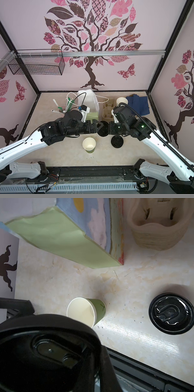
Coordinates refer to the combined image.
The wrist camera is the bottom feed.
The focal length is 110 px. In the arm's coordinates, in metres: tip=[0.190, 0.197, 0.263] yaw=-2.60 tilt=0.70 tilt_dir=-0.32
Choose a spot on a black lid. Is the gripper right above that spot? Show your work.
Black lid: at (36, 352)
Where the gripper would land: (137, 312)
Gap right in the image: about -0.039 m
Gap up in the image: about 0.003 m
Image right, in the arm's axes = (cos(yaw), sin(yaw)) = (cos(-2.60), sin(-2.60)) = (-0.857, -0.516)
Image up, in the arm's axes = (-sin(yaw), cos(yaw)) = (0.516, -0.857)
Move = gap right * image right + gap up * image up = -0.039 * (-0.857, -0.516) + 0.003 * (0.516, -0.857) = (0.035, 0.018) m
Goal = tip + move = (0.190, 0.197) + (0.035, 0.018) = (0.225, 0.215) m
Distance to move = sqrt(0.035^2 + 0.018^2) = 0.039 m
Lined up (within 0.02 m)? 0.039 >= 0.02, so no
